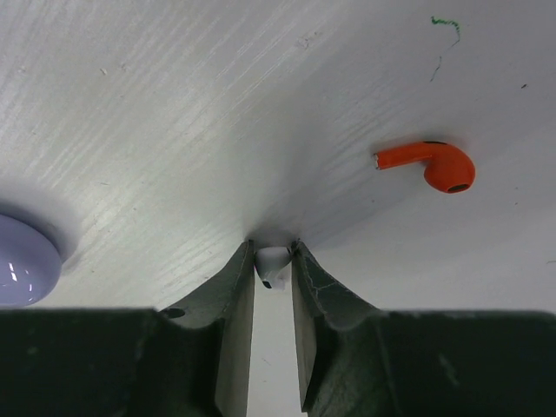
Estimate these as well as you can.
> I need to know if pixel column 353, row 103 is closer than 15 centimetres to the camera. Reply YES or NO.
YES
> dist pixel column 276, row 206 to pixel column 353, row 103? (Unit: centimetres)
4.8 centimetres
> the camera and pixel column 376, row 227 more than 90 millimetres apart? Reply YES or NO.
YES
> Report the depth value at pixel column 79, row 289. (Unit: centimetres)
16.9 centimetres
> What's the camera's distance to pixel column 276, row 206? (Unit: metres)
0.133 metres
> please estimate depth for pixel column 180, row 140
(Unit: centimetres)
11.3 centimetres
